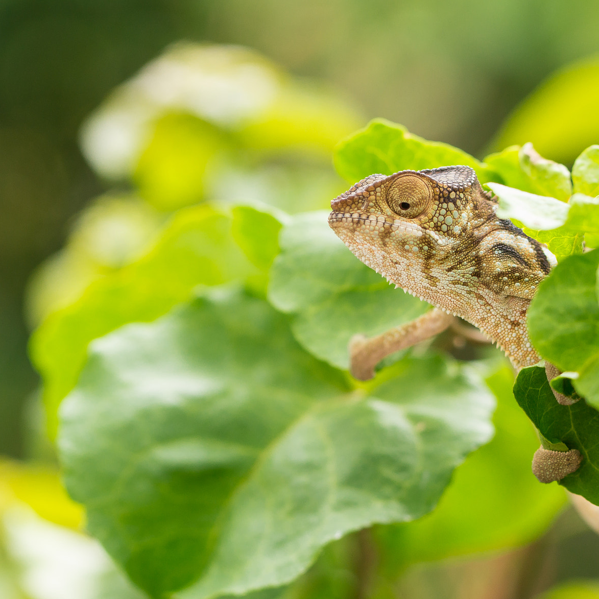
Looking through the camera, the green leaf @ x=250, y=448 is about 7.6 inches away.
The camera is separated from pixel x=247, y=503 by 7.4 inches.
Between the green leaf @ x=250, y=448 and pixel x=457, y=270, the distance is 1.8 inches.
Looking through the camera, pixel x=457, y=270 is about 7.0 inches away.
